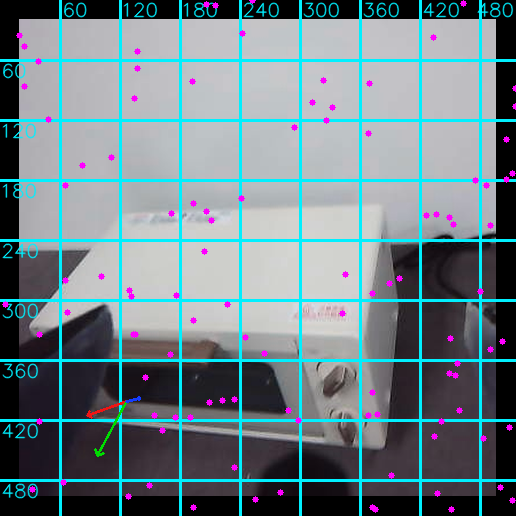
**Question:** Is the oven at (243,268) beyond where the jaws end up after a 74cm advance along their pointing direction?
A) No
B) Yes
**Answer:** A) No

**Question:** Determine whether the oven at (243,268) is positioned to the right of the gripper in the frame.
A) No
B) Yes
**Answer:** A) No

